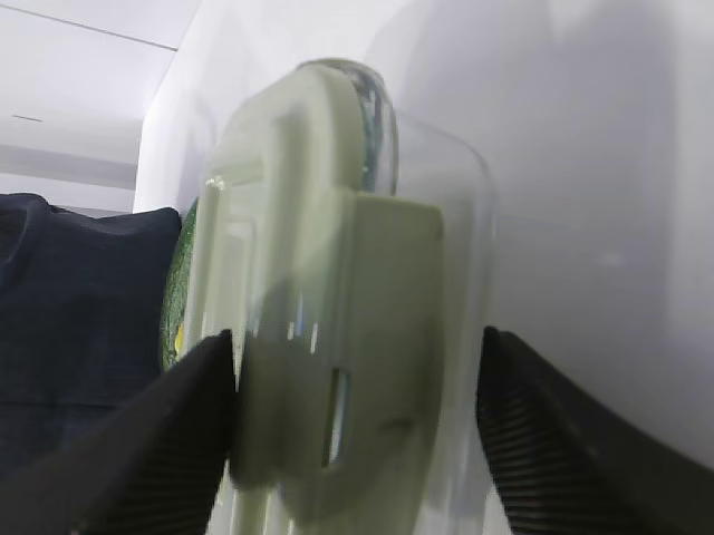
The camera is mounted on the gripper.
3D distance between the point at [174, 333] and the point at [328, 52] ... 19 cm.
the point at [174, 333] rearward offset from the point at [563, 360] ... 22 cm.
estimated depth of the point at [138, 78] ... 77 cm.
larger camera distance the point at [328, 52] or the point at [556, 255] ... The point at [328, 52].
